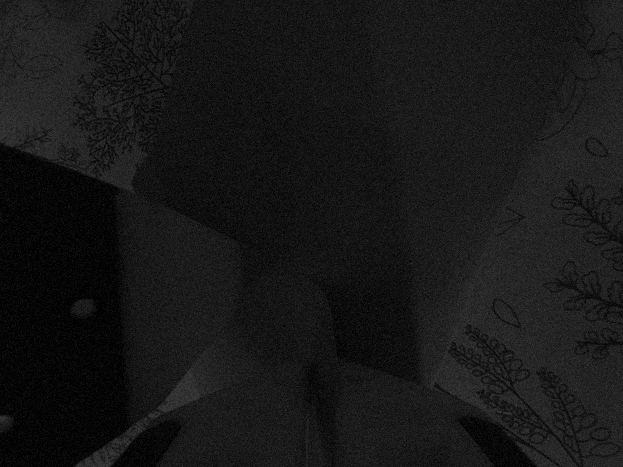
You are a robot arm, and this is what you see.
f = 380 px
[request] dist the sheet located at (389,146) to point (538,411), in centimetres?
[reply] 6.4cm.
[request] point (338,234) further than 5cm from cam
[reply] Yep.
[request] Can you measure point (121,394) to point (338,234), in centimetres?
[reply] 5.5cm.
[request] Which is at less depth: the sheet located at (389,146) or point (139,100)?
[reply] The sheet located at (389,146).
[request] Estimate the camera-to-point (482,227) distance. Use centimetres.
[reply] 8.0cm.
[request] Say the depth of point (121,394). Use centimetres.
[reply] 5.5cm.
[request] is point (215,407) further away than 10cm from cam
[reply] Nope.
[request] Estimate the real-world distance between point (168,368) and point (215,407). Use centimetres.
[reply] 1.3cm.
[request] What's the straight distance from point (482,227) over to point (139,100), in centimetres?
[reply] 10.5cm.
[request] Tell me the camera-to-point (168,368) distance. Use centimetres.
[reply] 6.1cm.
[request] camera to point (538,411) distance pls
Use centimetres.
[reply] 7.7cm.
